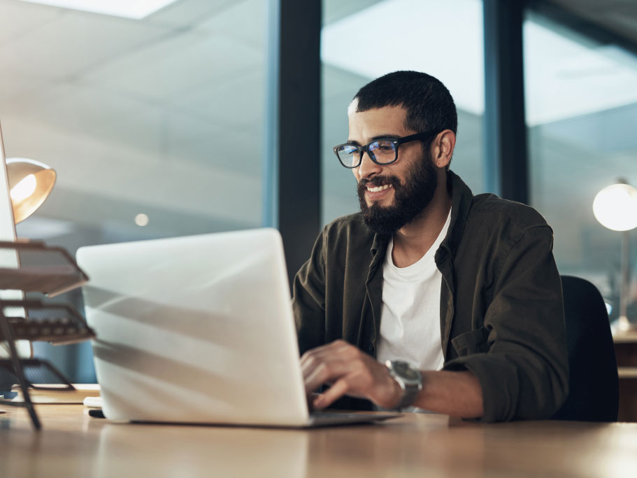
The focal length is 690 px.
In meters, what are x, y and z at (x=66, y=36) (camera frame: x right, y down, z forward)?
(-0.81, -0.65, 2.20)

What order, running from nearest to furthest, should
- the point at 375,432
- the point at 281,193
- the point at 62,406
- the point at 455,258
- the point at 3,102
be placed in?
the point at 375,432 → the point at 62,406 → the point at 455,258 → the point at 3,102 → the point at 281,193

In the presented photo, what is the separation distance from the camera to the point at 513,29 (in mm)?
3901

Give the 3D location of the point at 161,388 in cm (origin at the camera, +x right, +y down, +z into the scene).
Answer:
(-19, 18, 83)

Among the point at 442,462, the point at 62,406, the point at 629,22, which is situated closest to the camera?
the point at 442,462

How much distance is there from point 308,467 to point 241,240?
29 cm

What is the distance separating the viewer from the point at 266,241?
2.40 feet

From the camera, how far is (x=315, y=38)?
2.71 metres

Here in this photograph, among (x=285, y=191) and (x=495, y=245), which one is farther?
(x=285, y=191)

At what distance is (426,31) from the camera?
336cm

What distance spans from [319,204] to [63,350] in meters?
1.09

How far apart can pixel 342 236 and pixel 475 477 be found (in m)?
1.21

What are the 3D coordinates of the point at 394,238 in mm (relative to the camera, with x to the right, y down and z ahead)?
(179, -2, 1644)

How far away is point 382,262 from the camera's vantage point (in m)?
1.61

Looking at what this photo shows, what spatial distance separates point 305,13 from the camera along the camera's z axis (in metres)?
2.69

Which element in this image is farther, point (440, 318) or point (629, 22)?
point (629, 22)

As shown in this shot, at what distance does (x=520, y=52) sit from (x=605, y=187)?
89 centimetres

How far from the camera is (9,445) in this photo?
25.0 inches

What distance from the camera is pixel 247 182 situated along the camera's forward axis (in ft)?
8.43

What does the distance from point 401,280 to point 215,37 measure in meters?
1.43

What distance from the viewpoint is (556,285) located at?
4.03 ft

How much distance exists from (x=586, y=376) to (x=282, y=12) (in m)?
1.86

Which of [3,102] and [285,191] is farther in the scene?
[285,191]
